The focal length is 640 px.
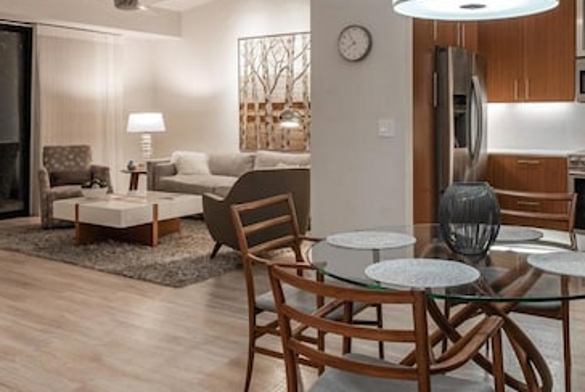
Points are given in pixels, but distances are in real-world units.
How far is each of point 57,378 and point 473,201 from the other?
85.3 inches

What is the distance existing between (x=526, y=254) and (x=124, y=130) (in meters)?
7.45

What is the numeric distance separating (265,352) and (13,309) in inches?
87.1

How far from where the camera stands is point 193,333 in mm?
3797

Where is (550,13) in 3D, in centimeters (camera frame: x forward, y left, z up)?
(540, -228, 161)

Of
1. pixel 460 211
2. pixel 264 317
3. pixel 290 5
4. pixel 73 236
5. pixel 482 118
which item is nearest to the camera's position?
pixel 460 211

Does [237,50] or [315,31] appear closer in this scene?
[315,31]

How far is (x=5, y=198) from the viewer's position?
7.97m

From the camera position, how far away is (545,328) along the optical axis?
3690 millimetres

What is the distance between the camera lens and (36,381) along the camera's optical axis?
126 inches

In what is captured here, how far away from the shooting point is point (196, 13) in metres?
8.80

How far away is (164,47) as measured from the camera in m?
9.26

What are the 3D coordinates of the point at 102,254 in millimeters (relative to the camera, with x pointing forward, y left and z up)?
(5810, 1661, -503)

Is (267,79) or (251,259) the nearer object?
(251,259)

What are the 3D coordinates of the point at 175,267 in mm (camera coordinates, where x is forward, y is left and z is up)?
(5311, 932, -568)

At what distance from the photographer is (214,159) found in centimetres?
830

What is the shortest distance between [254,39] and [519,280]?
6.63 metres

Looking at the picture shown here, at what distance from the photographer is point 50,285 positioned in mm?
4893

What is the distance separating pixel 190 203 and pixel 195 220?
1224mm

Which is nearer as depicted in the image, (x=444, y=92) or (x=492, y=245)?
(x=492, y=245)

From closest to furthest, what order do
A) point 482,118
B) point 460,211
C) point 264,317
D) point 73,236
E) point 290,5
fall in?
point 460,211 → point 264,317 → point 482,118 → point 73,236 → point 290,5

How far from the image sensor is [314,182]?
4.53 meters

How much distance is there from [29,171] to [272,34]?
3.42 metres
